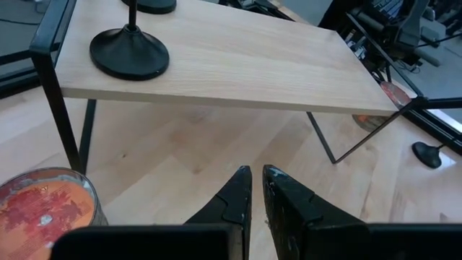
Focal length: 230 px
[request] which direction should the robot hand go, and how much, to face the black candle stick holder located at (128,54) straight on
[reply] About 10.4 centimeters to the left and 5.0 centimeters up.
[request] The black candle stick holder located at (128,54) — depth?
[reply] I'd say 20.9 centimeters.
